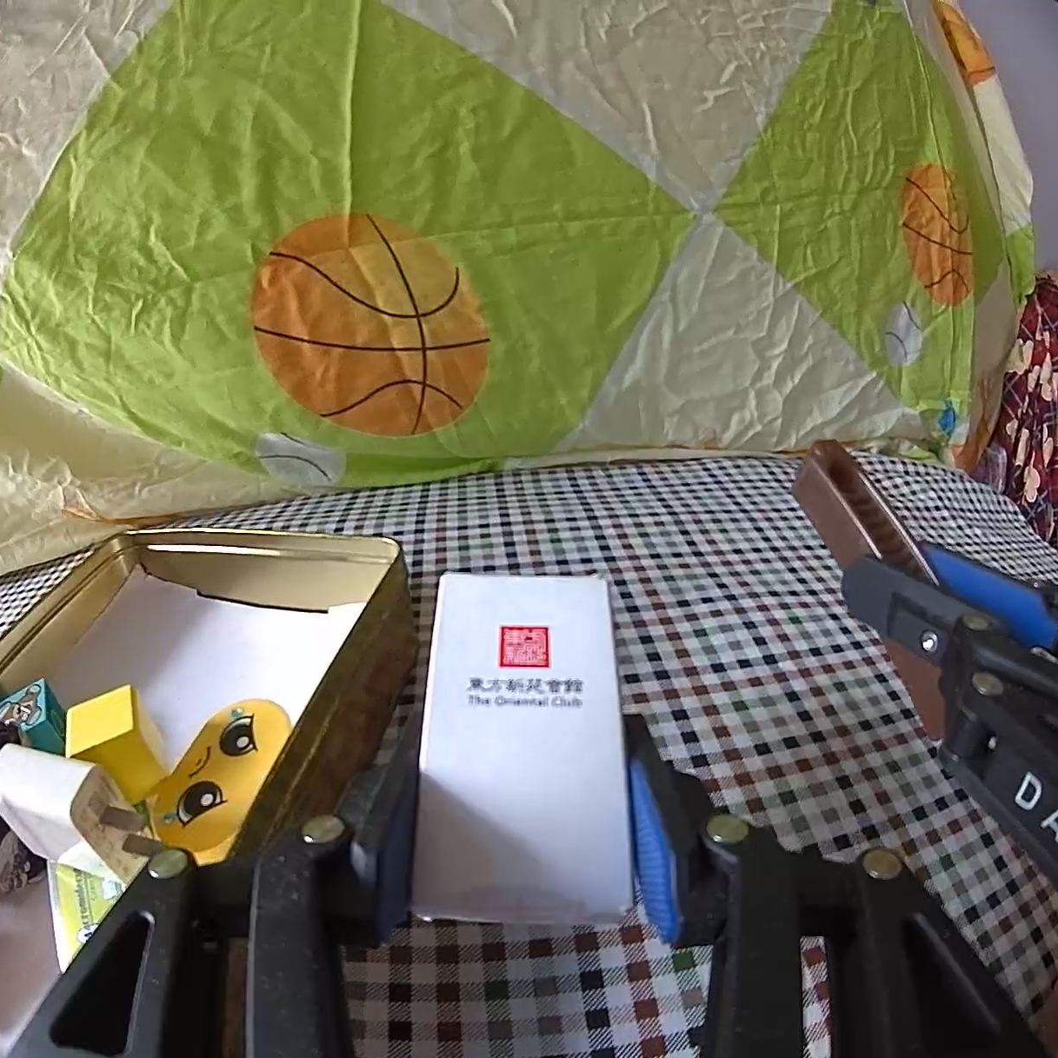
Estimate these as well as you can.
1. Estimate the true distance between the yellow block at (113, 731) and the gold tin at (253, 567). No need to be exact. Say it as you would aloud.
six inches
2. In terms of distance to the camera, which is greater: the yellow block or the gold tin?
the gold tin
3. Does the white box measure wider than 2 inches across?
no
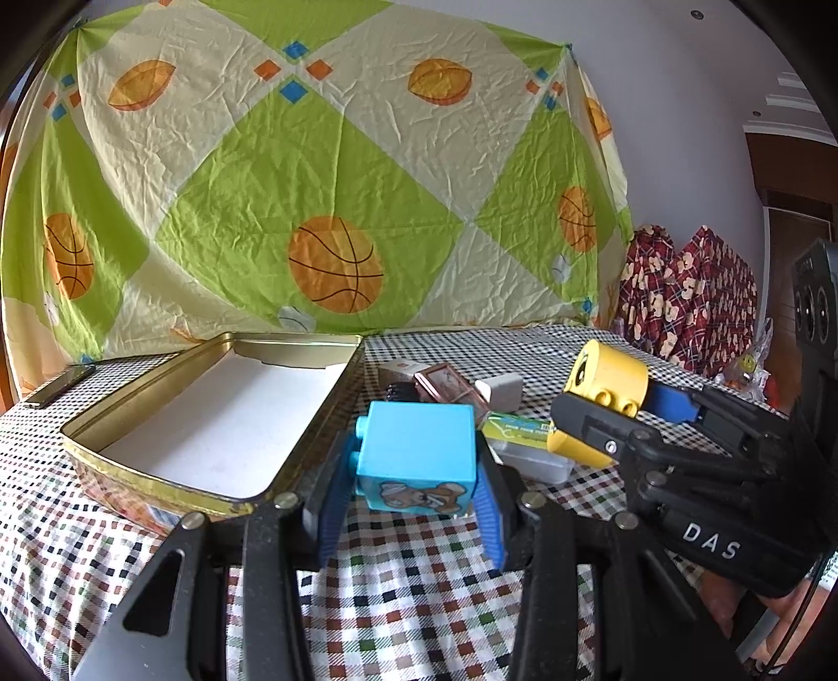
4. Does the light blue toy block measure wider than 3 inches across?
no
